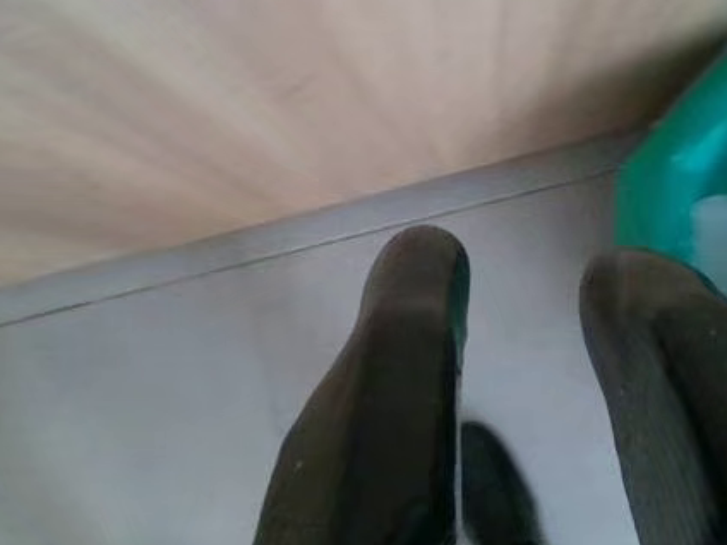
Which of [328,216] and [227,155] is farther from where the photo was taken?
[328,216]

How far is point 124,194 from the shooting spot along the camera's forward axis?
458mm

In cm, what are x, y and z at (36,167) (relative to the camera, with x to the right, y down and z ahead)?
(-16.8, -5.6, 37.1)

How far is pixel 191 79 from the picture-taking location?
0.962 ft

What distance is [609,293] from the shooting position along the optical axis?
8.2 cm

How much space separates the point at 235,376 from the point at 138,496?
0.143m

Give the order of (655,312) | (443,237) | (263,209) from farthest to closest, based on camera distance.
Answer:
(263,209) → (443,237) → (655,312)

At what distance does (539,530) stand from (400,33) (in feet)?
1.560

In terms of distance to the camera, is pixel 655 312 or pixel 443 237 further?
pixel 443 237

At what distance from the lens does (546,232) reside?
0.618m

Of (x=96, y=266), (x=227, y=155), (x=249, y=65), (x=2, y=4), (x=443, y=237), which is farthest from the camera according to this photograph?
(x=96, y=266)

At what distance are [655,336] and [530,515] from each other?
0.583 m

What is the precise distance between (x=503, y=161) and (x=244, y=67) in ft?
1.246

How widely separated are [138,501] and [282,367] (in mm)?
183

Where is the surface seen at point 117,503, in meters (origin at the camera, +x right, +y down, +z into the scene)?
(-0.228, 0.214, 0.680)

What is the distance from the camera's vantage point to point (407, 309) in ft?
0.245

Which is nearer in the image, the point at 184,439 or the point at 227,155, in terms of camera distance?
the point at 227,155

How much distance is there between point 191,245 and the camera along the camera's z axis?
26.90 inches

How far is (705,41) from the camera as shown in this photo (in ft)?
1.272

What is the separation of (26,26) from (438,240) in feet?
0.616

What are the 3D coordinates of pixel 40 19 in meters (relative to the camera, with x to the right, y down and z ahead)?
(-0.100, -0.079, 0.220)

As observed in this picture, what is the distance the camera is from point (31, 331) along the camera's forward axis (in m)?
0.707

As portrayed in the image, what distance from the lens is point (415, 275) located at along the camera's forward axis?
0.084 m
